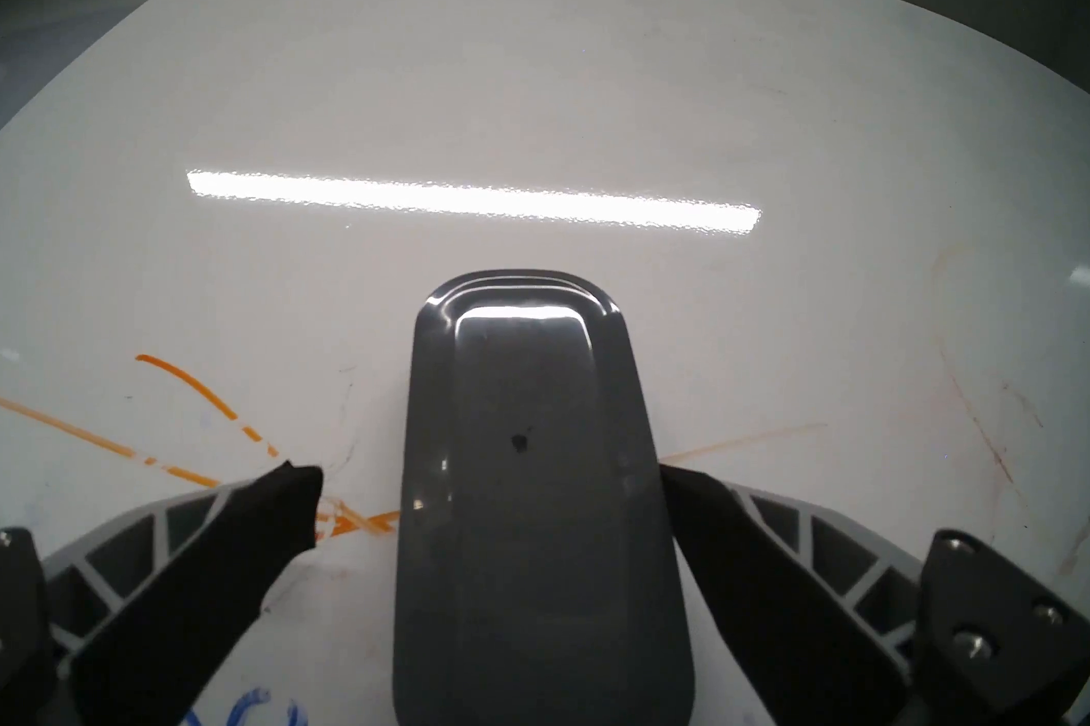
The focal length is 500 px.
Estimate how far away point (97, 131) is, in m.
0.23
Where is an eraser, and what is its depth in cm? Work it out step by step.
Position in the image: (530, 546)
Edges: (398, 536), (672, 536)
Apparent size = 672 - 398 = 274 px
Real size: about 5.4 cm
Distance = focal length * real size / apparent size = 500 * 5.4 / 274 = 9.9 cm
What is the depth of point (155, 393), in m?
0.15
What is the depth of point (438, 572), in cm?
9.2
